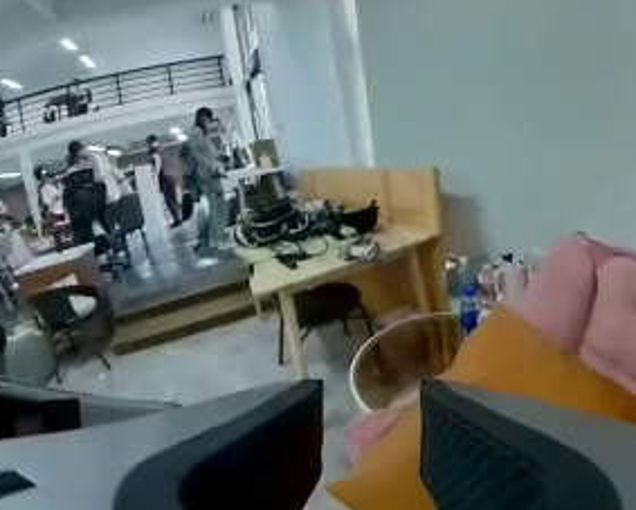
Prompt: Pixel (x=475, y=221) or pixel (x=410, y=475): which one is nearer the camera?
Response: pixel (x=410, y=475)

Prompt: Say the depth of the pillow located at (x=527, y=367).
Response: 56.8 cm

